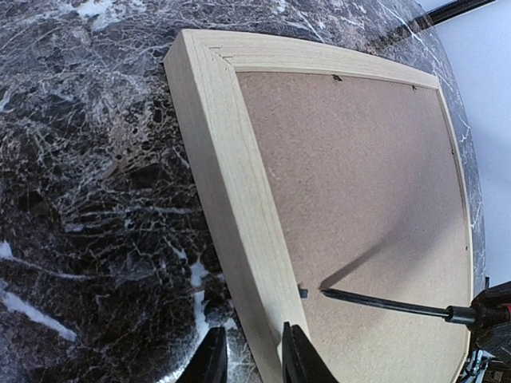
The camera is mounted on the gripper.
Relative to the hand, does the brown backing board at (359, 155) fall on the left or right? Right
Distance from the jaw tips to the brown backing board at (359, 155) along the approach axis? 87 mm
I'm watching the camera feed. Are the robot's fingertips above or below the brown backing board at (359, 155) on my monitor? Below
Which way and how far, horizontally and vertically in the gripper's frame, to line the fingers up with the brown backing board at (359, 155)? Right by 63 mm, up by 45 mm
